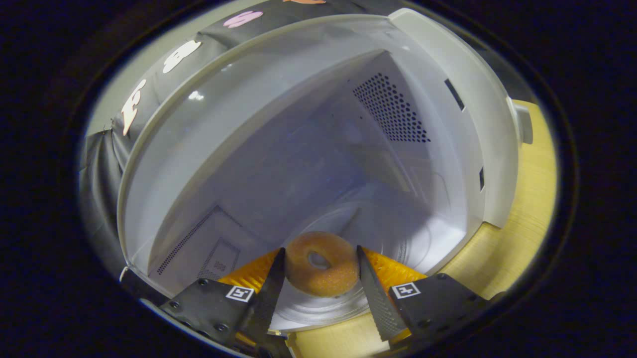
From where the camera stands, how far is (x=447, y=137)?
0.075 m

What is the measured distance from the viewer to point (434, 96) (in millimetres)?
62

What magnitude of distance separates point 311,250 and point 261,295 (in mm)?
63

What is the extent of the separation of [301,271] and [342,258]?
0.115 feet

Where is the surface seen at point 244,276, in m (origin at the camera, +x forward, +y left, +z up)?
(0.080, 0.050, -0.072)

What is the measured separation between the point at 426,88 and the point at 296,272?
0.173 m

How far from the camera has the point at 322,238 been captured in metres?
0.128

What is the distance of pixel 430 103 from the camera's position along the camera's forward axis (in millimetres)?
67

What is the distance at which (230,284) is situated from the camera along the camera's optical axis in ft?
0.220

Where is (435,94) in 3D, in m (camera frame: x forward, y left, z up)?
(0.061, -0.069, 0.059)

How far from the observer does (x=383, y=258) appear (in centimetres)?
10.6

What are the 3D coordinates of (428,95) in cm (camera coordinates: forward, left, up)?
(6.4, -6.5, 5.9)

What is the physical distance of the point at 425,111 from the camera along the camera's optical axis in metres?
0.075

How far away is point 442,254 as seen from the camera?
0.107 m

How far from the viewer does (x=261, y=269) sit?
0.309 feet
